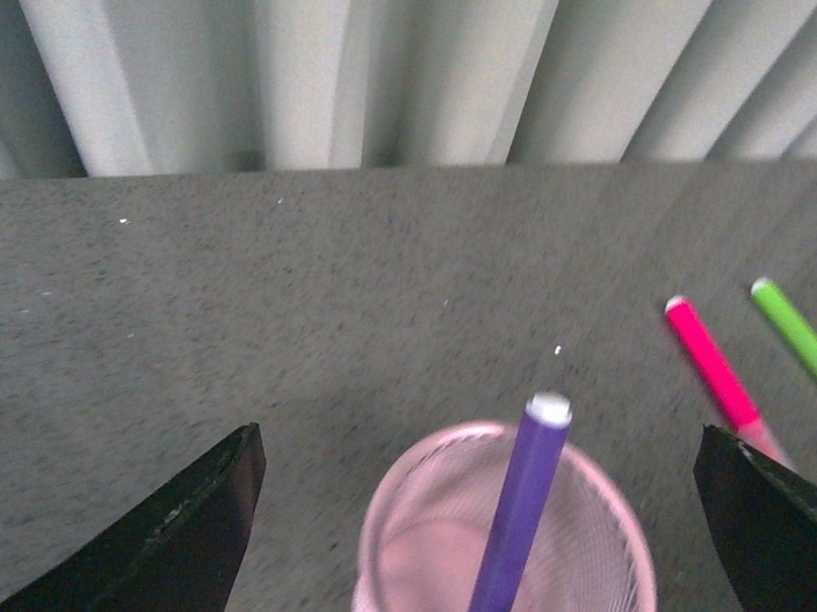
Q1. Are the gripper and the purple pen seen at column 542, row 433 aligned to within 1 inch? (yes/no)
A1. no

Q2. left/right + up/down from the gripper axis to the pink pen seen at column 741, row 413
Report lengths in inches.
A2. To center the pink pen seen at column 741, row 413 on the tool axis, the gripper moves 7.8 inches to the right and 5.9 inches down.

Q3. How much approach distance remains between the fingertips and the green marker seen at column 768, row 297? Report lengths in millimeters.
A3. 312 millimeters from the fingertips.

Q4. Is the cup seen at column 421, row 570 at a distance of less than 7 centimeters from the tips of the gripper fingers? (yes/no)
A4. no

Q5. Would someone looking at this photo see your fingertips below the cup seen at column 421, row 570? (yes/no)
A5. No.

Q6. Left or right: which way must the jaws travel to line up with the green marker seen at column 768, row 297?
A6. Right, that's it.

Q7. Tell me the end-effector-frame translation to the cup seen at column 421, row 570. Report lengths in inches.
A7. The hand-frame displacement from the fingertips to the cup seen at column 421, row 570 is 0.4 inches to the left, 5.6 inches down and 3.1 inches forward.

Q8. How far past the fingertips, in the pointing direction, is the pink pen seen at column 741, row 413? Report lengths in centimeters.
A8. The pink pen seen at column 741, row 413: 19.9 centimeters.

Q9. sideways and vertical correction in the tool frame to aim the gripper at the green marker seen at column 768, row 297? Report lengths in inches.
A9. Move the gripper 10.7 inches to the right and 4.8 inches down.

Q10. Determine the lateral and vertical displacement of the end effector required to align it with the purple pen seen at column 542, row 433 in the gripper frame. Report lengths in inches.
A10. The in-plane displacement from the gripper axis to the purple pen seen at column 542, row 433 amounts to 1.1 inches to the right and 1.5 inches down.

